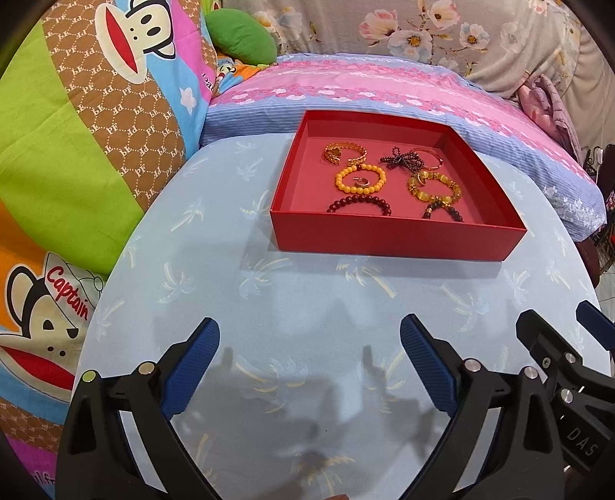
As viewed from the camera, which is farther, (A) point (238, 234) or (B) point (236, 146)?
(B) point (236, 146)

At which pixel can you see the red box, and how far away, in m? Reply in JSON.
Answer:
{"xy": [396, 240], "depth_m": 0.186}

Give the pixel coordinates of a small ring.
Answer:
(361, 183)

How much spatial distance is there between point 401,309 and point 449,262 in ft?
0.24

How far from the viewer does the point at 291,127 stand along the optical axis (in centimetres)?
40.6

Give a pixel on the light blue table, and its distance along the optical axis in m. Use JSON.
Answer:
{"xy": [308, 300], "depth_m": 0.184}

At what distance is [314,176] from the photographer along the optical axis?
0.28 meters

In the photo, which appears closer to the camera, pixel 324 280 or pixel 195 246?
pixel 324 280

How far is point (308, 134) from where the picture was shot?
1.151 ft

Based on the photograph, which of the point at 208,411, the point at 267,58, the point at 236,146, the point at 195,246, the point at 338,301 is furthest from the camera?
the point at 267,58

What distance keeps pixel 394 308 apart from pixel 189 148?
1.344ft

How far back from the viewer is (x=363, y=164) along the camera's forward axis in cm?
29.0

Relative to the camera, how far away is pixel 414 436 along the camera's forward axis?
0.11 metres

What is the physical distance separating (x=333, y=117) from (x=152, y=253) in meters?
0.32

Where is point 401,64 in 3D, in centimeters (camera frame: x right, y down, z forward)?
(41.4, -81.6, 74.5)

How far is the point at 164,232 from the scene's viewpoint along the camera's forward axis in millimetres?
240

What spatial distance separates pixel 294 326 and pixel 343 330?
0.04 m

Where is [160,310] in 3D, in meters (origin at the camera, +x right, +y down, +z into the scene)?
(-0.133, 0.055, 0.180)

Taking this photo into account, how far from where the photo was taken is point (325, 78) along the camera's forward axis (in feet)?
1.73

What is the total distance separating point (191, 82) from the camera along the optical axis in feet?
1.10
